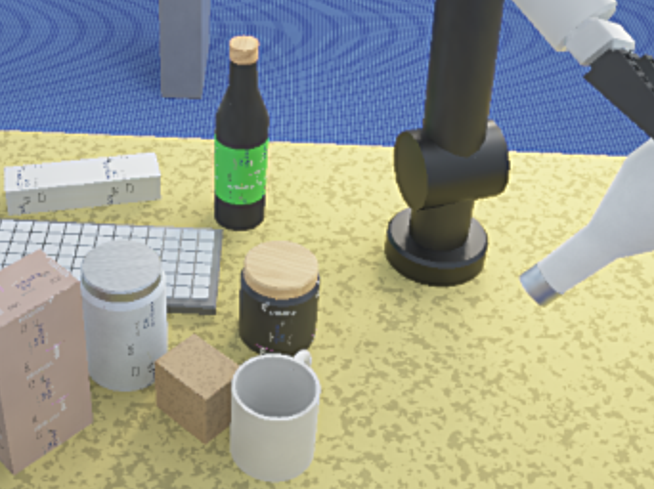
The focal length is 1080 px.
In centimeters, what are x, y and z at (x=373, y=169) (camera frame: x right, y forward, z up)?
(5.7, 135.2, 9.4)

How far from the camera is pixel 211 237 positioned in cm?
120.2

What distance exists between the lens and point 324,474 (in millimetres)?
989

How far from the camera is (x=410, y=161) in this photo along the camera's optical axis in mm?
1131

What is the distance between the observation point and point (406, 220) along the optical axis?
1222mm

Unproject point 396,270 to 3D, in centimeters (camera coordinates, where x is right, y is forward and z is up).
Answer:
(7.5, 120.1, -2.8)

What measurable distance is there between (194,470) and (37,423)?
148mm

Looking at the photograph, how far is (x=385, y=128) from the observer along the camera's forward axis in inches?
104.51

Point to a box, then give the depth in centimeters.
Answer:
[196,388], 96.9 centimeters

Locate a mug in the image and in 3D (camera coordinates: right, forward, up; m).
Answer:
(274, 396), at (-0.050, 1.014, -0.142)

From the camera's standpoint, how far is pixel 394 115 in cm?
270.2

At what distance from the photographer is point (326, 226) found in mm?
1259

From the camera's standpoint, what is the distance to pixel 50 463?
3.178ft
